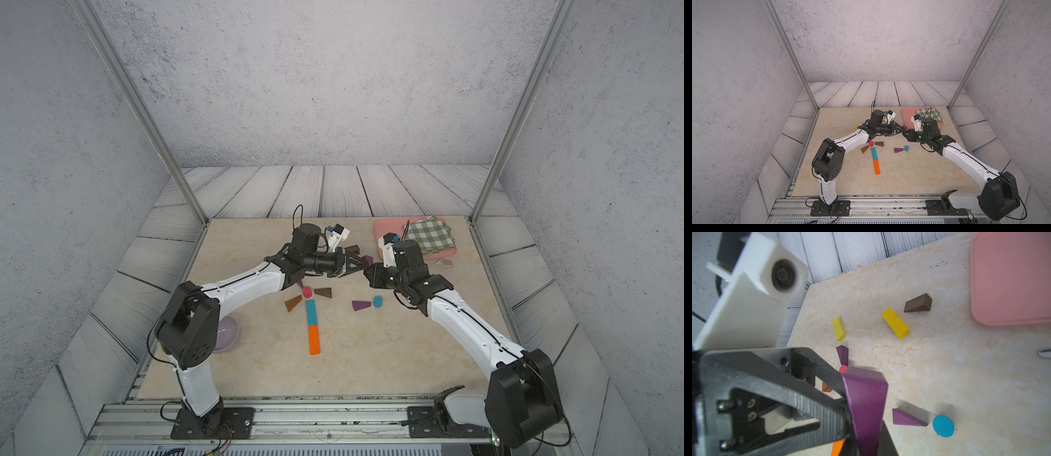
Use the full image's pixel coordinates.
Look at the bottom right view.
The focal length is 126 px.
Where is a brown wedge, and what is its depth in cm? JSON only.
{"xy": [918, 303], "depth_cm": 29.4}
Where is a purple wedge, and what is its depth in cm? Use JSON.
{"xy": [842, 352], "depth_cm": 36.4}
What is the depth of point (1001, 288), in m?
0.232
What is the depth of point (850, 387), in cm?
6.1
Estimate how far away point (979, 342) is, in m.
0.227
